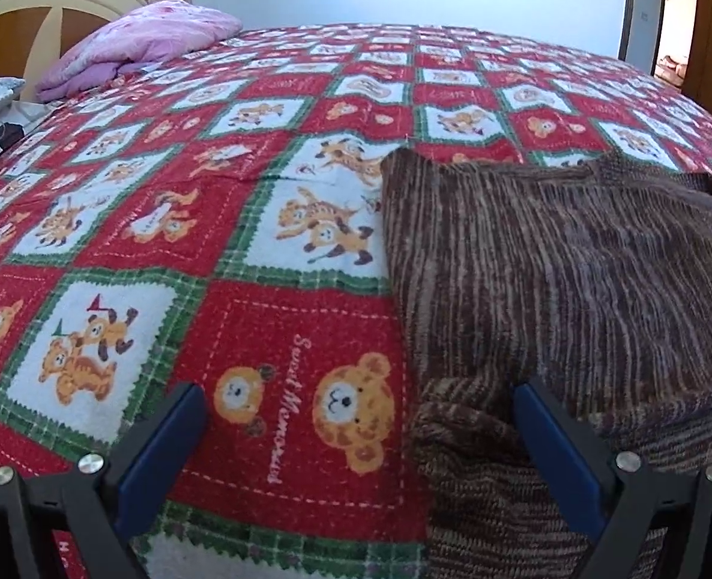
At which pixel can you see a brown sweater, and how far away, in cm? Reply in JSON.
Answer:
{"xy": [579, 278], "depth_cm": 13.4}

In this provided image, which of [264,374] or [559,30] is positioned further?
[559,30]

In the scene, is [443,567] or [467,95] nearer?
[443,567]

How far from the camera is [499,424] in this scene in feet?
0.320

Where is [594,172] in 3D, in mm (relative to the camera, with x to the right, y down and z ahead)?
(156, -76, 195)

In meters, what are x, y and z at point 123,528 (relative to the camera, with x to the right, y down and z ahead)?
(-0.047, 0.049, 0.052)

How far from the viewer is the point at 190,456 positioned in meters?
0.097

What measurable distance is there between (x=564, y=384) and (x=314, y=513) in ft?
0.288

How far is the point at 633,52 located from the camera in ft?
7.889

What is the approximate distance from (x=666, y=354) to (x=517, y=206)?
0.104m

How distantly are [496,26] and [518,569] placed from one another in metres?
2.242

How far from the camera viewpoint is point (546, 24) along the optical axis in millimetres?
1468

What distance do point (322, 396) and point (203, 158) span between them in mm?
208

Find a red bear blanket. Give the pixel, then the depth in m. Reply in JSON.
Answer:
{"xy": [261, 291], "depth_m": 0.148}

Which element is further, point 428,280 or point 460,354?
point 428,280

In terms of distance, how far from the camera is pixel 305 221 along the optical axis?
0.183m

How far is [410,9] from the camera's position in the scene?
1.542m

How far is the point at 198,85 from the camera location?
427mm

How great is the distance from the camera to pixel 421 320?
0.129 meters
